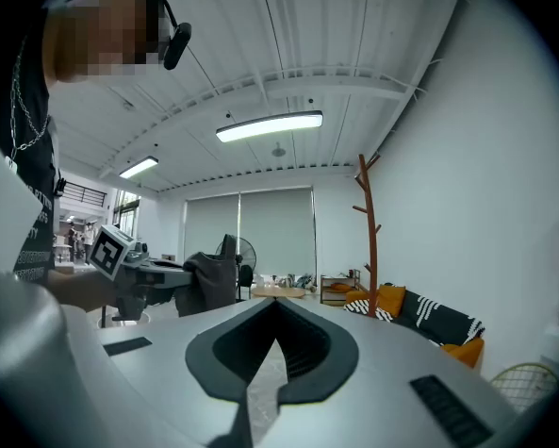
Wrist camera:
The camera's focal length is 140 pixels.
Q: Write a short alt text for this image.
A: Gripper's view of a bright white room
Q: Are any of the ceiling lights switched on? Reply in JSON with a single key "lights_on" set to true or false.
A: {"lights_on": true}
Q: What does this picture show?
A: A wide-angle view from a gripper over a pale table shows a bright white room with a person at the left holding a device with a square black-and-white marker, and a wooden stand and a sofa with cushions in the background.
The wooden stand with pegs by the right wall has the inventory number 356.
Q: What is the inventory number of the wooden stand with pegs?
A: 356
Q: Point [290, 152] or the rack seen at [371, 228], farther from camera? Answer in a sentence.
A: Ranking point [290, 152] and the rack seen at [371, 228] by depth, the farther comes out as point [290, 152].
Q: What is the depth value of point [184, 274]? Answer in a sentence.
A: Relative to the camera, point [184, 274] sits at a depth of 0.23 m.
